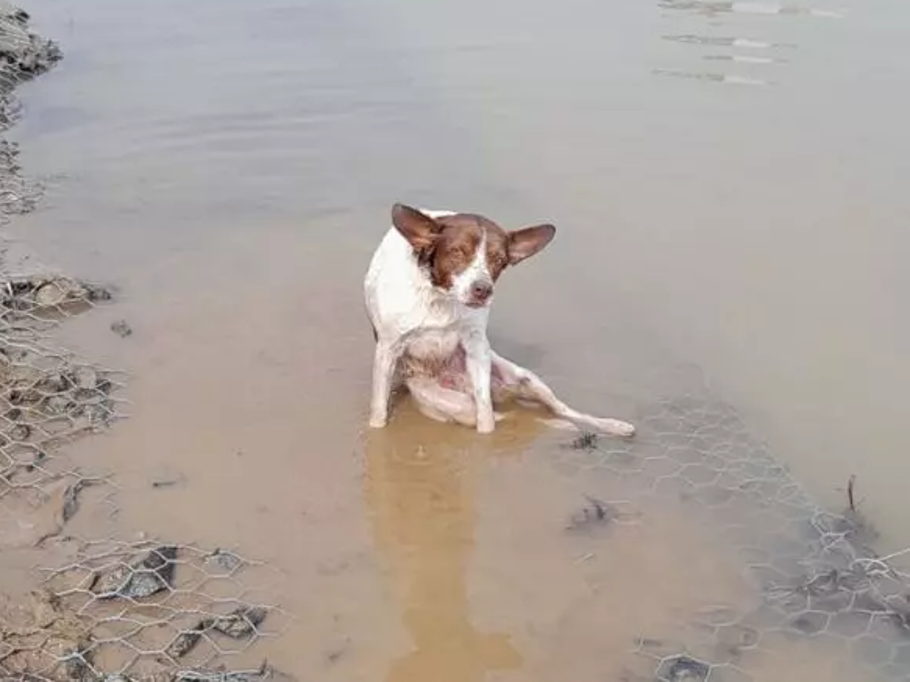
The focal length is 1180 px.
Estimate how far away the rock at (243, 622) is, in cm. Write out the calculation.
Endpoints: (216, 631), (266, 608)
Physical size: about 18.6 cm
Size in the image = sqrt((266 - 216)^2 + (631 - 608)^2) = 55 px
Distance from the camera = focal length * physical size / size in the image = 1180 * 18.6 / 55 = 399.1 cm
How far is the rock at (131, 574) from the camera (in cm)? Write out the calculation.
Endpoints: (91, 590), (178, 554)
Physical size: about 32.9 cm
Size in the image = sqrt((178 - 91)^2 + (590 - 554)^2) = 94 px
Distance from the camera = focal length * physical size / size in the image = 1180 * 32.9 / 94 = 413.0 cm
